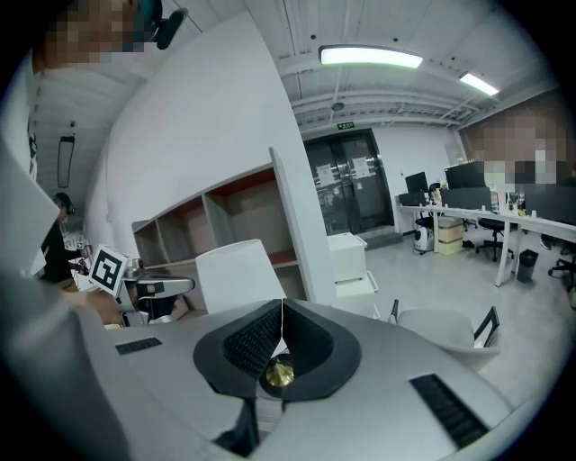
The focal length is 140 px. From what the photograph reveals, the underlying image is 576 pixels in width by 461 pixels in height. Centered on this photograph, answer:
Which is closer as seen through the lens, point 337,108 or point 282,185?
point 282,185

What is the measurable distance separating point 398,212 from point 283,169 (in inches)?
130.30

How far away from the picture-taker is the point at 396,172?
8.100 feet

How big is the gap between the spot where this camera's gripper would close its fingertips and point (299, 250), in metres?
0.28

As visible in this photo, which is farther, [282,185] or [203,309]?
[203,309]

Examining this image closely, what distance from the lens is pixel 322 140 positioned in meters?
2.79

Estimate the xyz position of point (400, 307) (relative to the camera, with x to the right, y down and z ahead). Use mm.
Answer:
(1142, 774, 1023)

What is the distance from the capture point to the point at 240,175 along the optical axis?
0.38 meters

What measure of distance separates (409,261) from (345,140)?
2822 millimetres

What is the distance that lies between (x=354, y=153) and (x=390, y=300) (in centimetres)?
296.3

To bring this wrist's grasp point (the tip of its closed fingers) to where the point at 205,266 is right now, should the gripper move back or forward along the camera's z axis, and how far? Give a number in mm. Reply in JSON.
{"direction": "forward", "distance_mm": 68}

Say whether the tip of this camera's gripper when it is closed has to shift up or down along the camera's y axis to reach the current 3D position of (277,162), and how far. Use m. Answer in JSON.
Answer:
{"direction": "up", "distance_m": 0.247}

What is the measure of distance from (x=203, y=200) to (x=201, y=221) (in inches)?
8.81

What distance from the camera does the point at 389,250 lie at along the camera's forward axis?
7.305ft

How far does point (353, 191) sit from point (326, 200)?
64.8cm

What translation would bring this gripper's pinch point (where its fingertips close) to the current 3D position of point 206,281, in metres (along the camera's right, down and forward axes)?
(-0.108, 0.021, 0.069)

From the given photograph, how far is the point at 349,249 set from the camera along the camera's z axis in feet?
2.95

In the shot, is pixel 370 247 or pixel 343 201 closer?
pixel 370 247

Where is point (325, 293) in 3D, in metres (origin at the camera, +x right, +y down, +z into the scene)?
(0.166, 0.265, 0.536)

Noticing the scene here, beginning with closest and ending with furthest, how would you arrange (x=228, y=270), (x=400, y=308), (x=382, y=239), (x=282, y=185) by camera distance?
(x=228, y=270)
(x=282, y=185)
(x=400, y=308)
(x=382, y=239)

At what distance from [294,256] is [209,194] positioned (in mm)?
357

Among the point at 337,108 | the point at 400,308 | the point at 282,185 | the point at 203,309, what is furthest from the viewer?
the point at 337,108

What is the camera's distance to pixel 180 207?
0.46 meters

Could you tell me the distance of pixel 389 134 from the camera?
2.37 m

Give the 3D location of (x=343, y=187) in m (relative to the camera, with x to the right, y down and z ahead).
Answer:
(1.285, -0.956, 2.861)

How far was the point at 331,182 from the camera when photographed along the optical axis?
2.90 meters

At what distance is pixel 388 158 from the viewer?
8.116 ft
